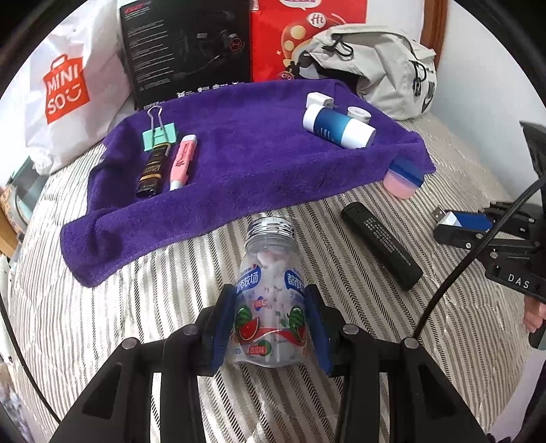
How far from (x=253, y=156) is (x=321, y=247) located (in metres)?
0.112

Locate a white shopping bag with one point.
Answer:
(58,99)

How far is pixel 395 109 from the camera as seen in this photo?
264mm

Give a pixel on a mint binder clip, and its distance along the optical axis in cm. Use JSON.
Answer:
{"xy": [159, 135], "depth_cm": 20.1}

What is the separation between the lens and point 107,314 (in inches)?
4.43

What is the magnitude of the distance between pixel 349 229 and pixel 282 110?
0.205m

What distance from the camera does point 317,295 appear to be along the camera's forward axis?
0.325ft

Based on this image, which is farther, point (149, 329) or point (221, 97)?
point (221, 97)

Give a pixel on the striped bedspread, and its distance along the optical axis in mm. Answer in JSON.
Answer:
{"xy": [102, 307], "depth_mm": 115}

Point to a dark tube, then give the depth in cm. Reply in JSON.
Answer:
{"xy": [150, 170], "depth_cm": 17.1}

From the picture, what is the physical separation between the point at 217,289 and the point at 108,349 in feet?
0.322

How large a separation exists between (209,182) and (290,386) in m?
0.135

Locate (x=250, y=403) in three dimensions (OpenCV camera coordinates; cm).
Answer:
(-1.1, 9.4, 9.0)

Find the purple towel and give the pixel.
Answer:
[256,164]

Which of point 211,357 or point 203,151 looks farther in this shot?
point 203,151

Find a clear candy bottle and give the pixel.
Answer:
(270, 296)

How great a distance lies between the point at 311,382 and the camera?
0.317 feet

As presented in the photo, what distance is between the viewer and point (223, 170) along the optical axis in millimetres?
182

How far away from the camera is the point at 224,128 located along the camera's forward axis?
8.86 inches

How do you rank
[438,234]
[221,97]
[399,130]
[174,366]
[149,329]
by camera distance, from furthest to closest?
1. [221,97]
2. [399,130]
3. [438,234]
4. [149,329]
5. [174,366]

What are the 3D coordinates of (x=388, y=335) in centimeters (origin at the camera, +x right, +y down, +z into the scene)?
(7.7, 6.5, 10.9)

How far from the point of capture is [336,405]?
3.42 inches

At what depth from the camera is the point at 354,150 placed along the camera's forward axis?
15.0 cm
